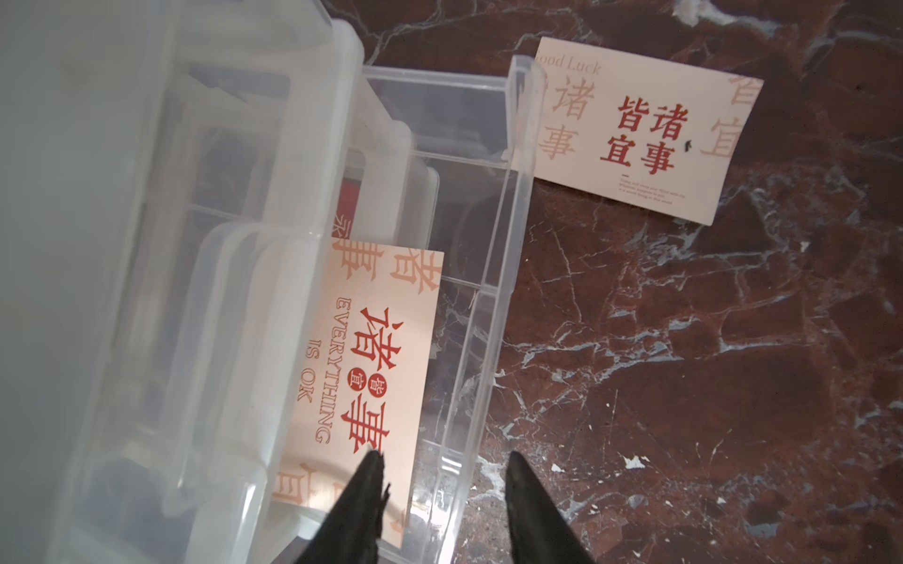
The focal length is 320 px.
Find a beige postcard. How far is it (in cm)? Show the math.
Pixel: (644, 120)
Opposite edges: (623, 201), (652, 58)
Size in pixels = sqrt((652 - 623)^2 + (201 - 58)^2) = 146 px
Physical size: about 9.6 cm
Distance = focal length * physical size / size in pixels = 320 * 9.6 / 146 = 21.0 cm
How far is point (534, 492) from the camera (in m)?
0.076
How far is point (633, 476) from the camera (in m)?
0.213
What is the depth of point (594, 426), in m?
0.220
